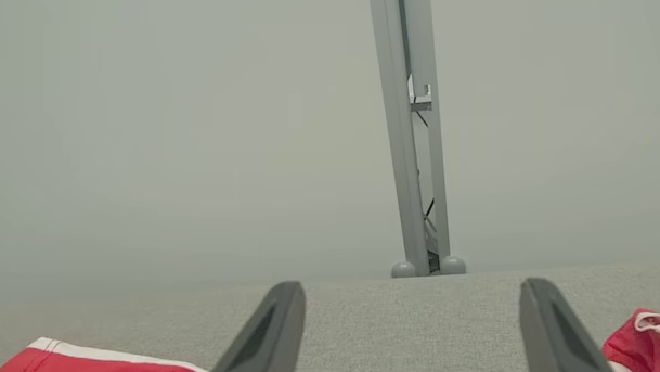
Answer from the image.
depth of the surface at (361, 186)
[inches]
31.6 inches
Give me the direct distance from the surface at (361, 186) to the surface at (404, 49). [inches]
7.9 inches
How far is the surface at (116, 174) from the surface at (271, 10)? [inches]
13.6 inches
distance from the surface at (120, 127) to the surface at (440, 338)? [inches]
24.2 inches
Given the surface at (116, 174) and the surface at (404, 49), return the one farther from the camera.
the surface at (116, 174)
